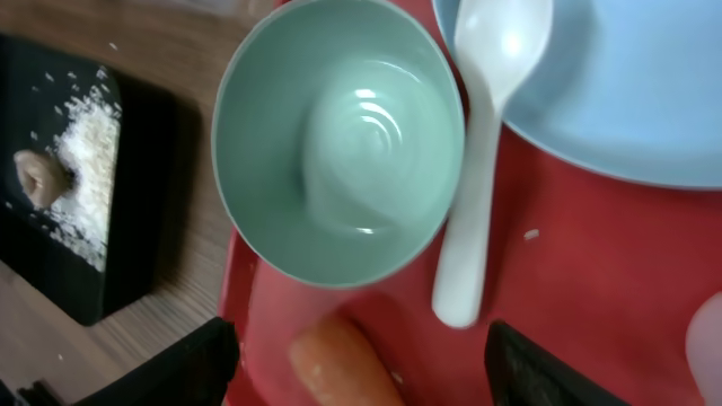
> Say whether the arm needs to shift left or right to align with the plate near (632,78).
right
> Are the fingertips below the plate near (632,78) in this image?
yes
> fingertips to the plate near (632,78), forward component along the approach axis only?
3 in
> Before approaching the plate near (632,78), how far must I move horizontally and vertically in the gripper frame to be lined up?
4 in right, 2 in up
